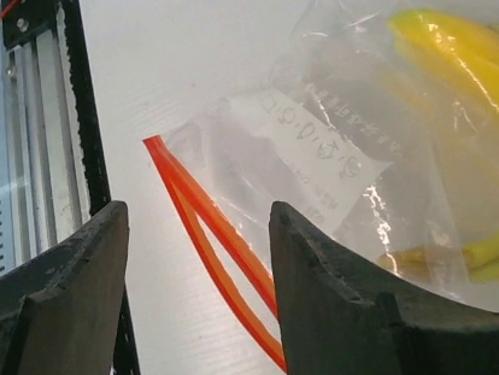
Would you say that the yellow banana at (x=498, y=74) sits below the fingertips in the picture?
No.
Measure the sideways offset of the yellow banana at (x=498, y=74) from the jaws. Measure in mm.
151 millimeters right.
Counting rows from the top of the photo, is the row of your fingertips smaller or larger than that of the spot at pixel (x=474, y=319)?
Smaller.
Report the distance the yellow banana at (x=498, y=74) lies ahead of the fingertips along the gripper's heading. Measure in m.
~0.099 meters.
